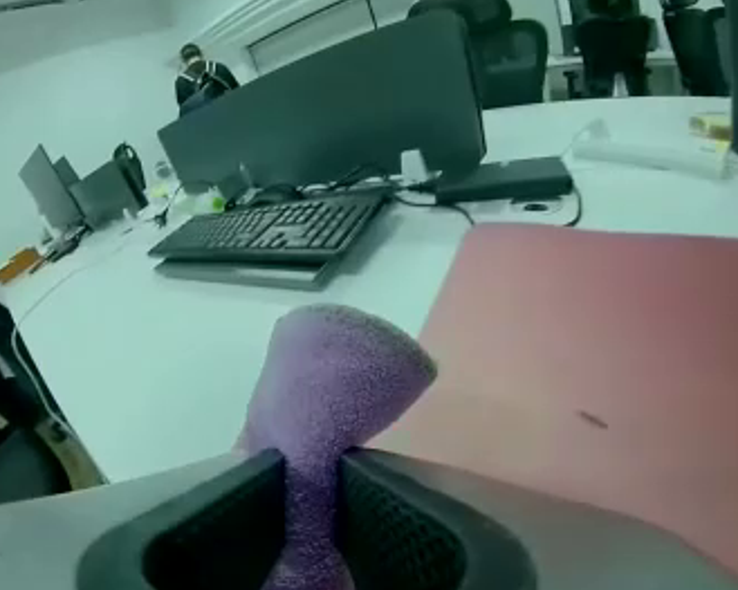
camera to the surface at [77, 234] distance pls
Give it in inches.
49 inches
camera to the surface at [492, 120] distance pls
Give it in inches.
33 inches
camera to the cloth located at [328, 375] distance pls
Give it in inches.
4 inches
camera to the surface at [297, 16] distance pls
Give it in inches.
123 inches
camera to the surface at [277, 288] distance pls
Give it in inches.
15 inches
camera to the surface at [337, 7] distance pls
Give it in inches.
118 inches
